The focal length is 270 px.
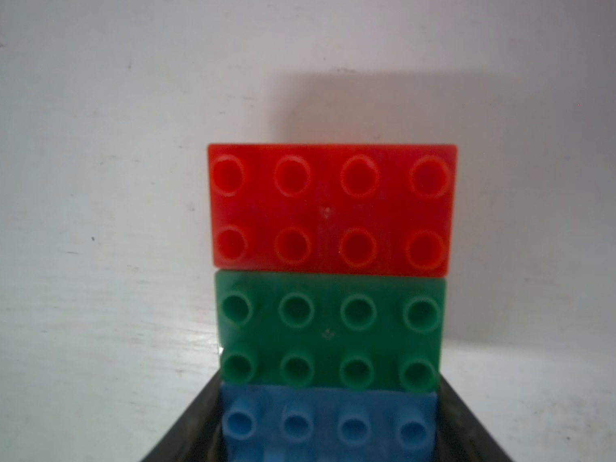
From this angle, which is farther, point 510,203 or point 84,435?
point 84,435

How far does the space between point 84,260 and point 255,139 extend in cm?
8.8

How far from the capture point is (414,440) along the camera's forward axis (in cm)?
6.4

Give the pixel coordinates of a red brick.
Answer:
[330,208]

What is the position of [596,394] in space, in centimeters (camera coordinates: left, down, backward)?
(-12.3, 6.5, -10.8)

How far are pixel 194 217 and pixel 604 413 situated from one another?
7.48 inches

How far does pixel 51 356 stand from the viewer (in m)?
0.131

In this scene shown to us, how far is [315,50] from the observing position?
0.097 meters

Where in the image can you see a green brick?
[330, 331]

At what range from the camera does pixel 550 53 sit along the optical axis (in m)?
0.090

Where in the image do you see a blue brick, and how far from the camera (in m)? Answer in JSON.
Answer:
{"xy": [328, 427], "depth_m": 0.067}

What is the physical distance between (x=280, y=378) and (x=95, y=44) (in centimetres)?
12.7

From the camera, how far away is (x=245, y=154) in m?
0.061

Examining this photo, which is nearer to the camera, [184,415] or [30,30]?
[184,415]

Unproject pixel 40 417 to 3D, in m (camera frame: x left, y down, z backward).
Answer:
(0.125, 0.082, -0.137)

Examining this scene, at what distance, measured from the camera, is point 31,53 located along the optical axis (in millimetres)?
108

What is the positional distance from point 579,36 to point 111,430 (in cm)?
24.5

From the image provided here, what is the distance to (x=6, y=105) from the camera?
4.43 inches

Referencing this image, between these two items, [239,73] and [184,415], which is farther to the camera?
[239,73]

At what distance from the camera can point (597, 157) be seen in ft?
0.306
